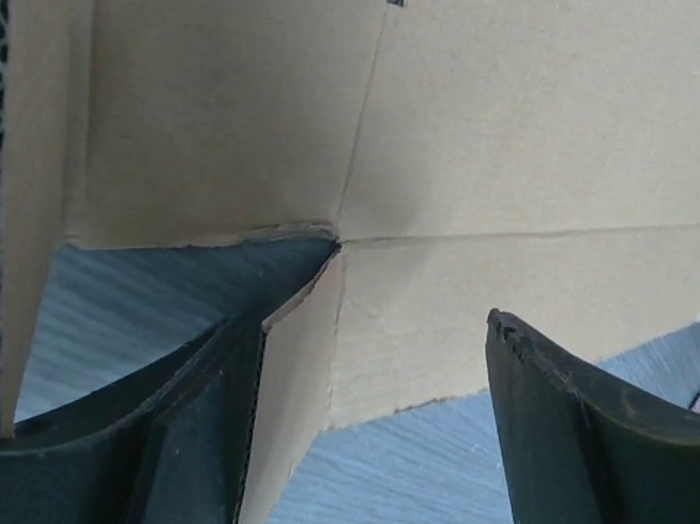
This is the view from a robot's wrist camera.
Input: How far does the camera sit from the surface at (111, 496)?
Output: Maybe 69 mm.
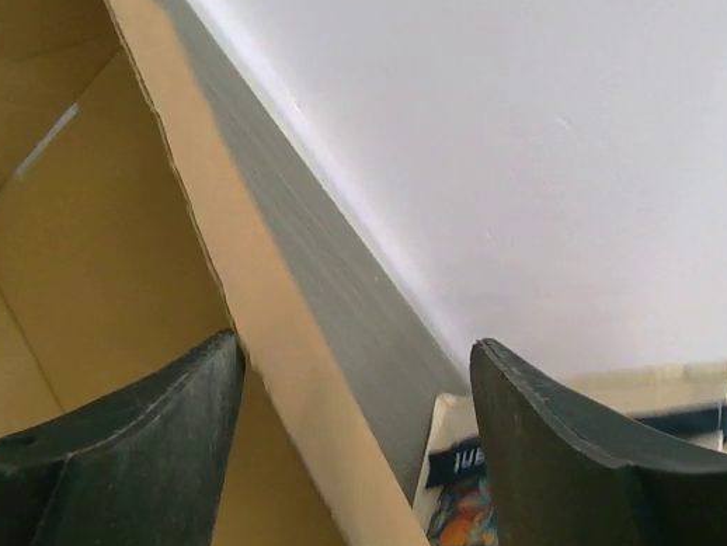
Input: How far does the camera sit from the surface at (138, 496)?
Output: Maybe 83 mm.
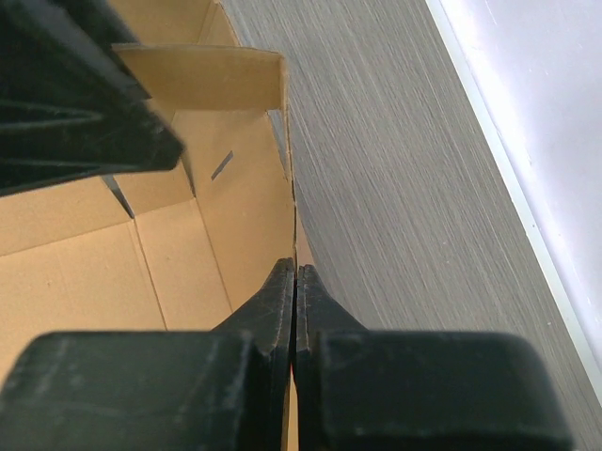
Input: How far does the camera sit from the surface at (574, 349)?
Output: Maybe 421 mm.
